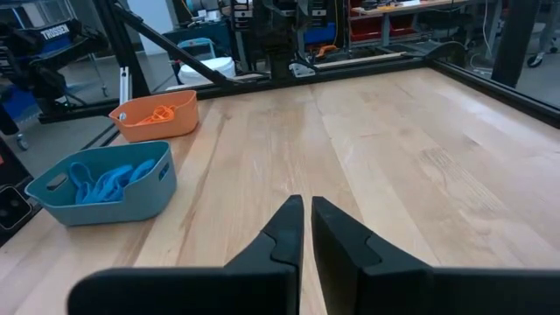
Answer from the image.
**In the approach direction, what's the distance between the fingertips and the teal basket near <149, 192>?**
19.0 cm

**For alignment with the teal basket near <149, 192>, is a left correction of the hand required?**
Yes

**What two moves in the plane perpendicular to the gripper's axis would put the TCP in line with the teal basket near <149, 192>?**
Left: 15.9 cm, then down: 9.2 cm

